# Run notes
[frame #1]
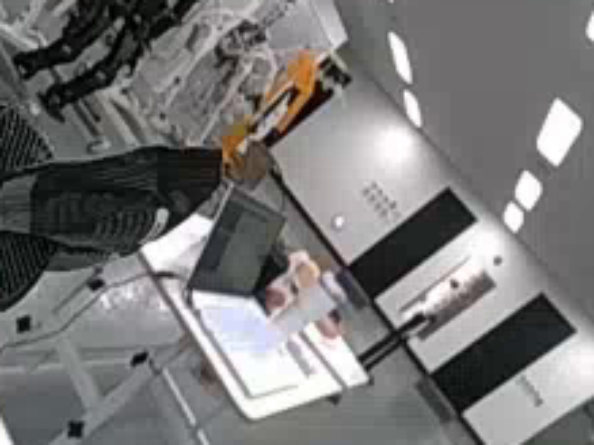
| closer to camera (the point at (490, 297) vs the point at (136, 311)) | the point at (136, 311) |
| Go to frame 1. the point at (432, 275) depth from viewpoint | 8.5m |
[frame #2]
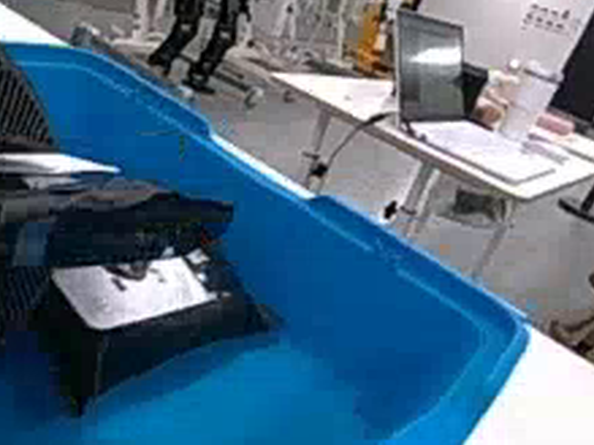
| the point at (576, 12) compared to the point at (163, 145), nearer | the point at (163, 145) |
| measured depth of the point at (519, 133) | 1.5m |
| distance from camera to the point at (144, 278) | 0.3m |
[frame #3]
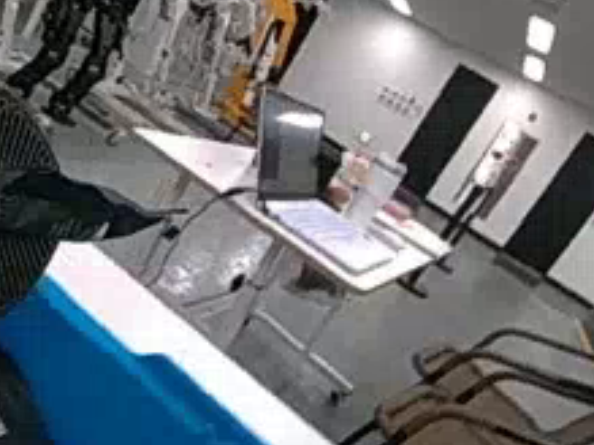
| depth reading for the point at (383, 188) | 1.6m |
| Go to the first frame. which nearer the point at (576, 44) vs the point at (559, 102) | the point at (576, 44) |
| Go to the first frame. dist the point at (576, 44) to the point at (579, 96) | 0.6m |
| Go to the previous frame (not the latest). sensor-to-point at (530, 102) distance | 1.4m |
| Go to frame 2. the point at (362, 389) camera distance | 0.3m |
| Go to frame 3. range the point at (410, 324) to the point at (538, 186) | 6.1m |
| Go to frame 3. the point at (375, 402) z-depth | 2.4m |
